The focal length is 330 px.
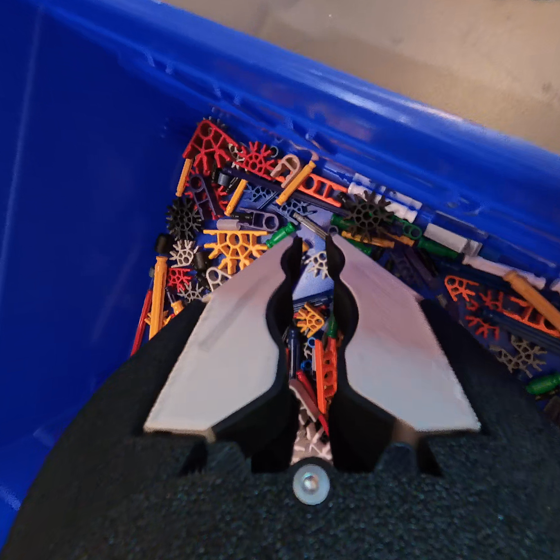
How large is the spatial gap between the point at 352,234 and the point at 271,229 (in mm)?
43

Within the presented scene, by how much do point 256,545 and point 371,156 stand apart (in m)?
0.085

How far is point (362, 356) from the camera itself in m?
0.076

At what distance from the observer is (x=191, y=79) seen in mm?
102

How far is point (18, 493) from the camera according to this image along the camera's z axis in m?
0.171

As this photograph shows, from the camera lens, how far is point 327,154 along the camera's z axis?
0.357 feet

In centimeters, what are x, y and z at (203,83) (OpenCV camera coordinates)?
(-2.1, -5.7, 9.8)

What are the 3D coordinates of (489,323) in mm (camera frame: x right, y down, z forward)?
(95, 19, 137)

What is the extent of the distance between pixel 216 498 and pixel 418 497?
3.1 centimetres

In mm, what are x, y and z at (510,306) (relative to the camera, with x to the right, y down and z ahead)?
(103, 11, 134)

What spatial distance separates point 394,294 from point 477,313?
0.069 meters

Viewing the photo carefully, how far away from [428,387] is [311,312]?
0.101m

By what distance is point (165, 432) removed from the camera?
67mm

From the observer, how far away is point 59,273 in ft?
0.523

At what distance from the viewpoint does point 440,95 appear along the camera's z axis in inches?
5.28

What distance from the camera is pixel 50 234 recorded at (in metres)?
0.147

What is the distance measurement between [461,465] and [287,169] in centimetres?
13.8

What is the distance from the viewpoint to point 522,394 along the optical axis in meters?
0.064
